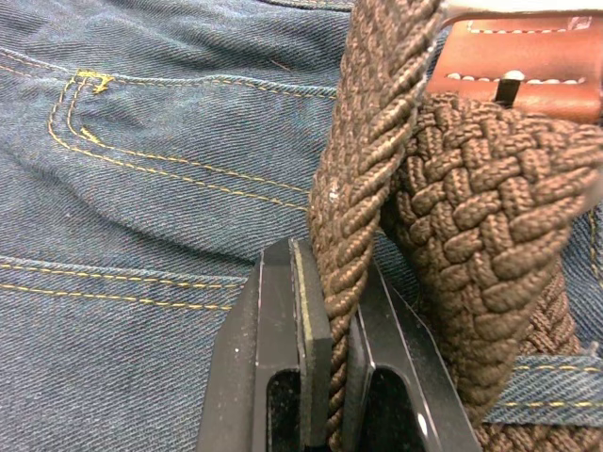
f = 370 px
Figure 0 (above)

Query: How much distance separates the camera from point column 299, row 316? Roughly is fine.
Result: approx. 6 centimeters
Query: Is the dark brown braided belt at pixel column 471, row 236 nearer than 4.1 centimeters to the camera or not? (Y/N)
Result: N
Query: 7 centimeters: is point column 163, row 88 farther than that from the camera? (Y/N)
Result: Y
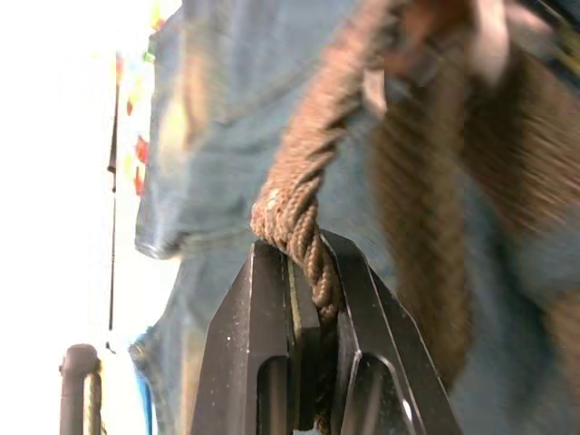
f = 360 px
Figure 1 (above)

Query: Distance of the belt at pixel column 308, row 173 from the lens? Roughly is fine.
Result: approx. 7 centimeters
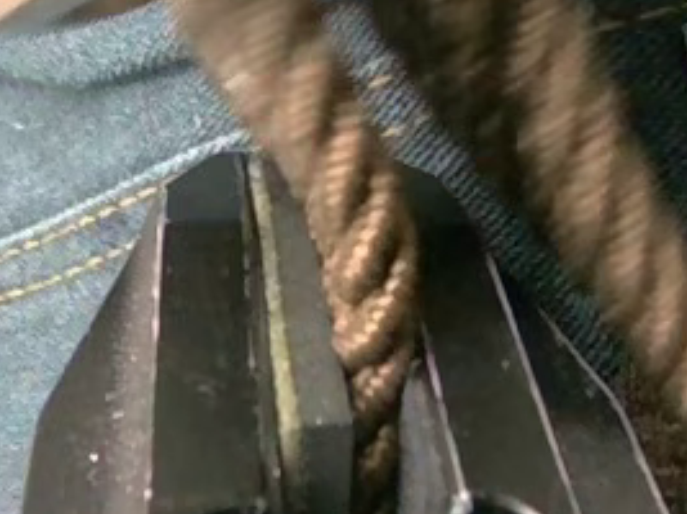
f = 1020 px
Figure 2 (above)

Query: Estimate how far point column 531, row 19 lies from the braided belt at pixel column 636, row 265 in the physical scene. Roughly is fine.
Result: approx. 2 centimeters
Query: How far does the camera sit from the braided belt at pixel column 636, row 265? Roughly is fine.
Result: approx. 7 centimeters
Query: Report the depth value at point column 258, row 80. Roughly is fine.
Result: approx. 6 centimeters
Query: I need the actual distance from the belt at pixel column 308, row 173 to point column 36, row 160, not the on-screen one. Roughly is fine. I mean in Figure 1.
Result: approx. 62 centimeters
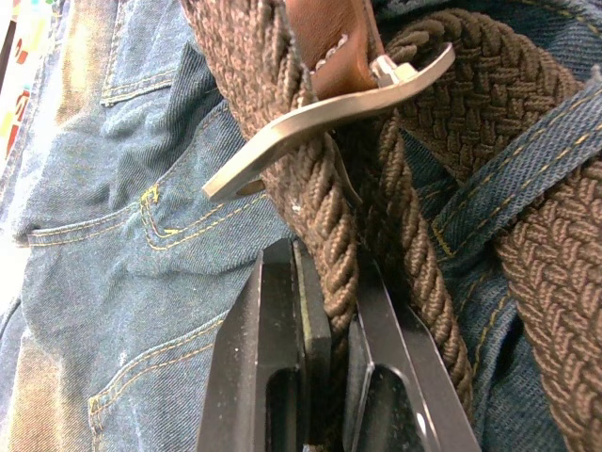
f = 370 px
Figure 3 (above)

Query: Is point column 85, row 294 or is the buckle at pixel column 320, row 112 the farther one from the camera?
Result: point column 85, row 294
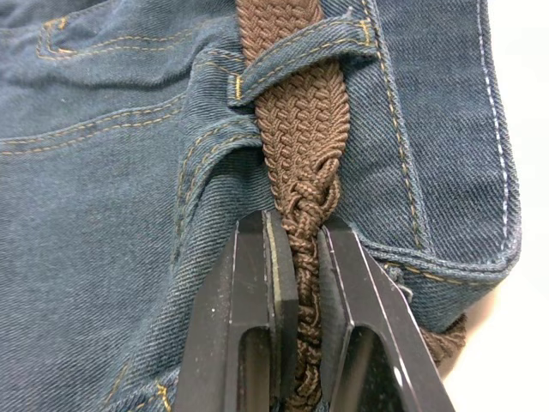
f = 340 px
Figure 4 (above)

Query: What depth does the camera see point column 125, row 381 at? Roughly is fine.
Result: approx. 8 centimeters
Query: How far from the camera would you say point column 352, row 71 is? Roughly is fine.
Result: approx. 10 centimeters
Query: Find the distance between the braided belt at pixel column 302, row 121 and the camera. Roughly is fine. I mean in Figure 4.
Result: approx. 10 centimeters
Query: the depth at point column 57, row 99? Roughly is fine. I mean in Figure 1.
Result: approx. 58 centimeters
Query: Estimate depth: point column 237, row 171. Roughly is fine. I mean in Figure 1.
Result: approx. 25 centimeters
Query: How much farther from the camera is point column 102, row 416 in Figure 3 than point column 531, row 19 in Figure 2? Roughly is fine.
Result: 11 centimeters
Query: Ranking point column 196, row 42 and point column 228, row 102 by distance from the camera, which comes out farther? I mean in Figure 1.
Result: point column 196, row 42
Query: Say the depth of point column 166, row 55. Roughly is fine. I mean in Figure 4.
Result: approx. 14 centimeters
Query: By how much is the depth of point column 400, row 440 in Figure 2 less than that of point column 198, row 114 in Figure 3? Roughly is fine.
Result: 9 centimeters
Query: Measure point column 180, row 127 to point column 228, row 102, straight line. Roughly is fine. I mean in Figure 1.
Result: approx. 10 centimeters
